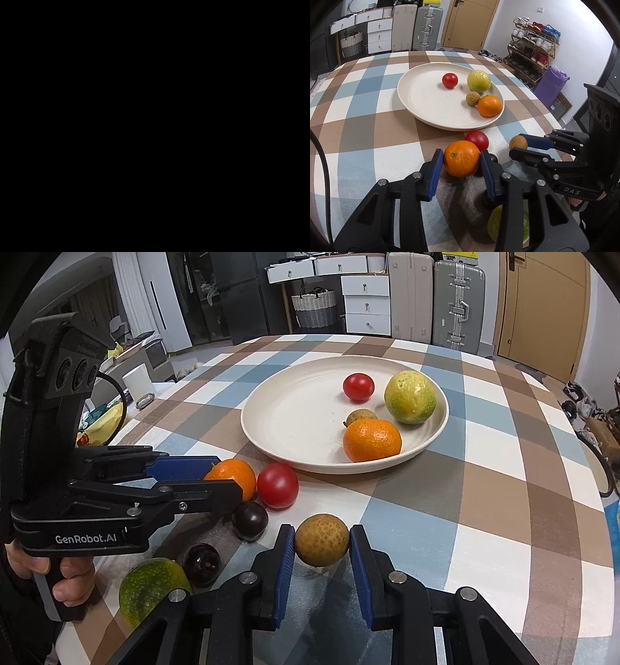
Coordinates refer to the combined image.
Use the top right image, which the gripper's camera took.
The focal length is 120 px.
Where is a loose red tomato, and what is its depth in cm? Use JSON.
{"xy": [478, 139], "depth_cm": 14.6}
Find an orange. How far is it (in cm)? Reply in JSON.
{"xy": [489, 106], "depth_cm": 18.7}
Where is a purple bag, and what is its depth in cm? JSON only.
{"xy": [550, 85], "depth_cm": 108.1}
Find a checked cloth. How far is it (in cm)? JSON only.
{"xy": [367, 116], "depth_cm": 15.2}
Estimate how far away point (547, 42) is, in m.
0.914
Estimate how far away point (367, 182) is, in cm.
9.6
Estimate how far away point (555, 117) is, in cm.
119.7
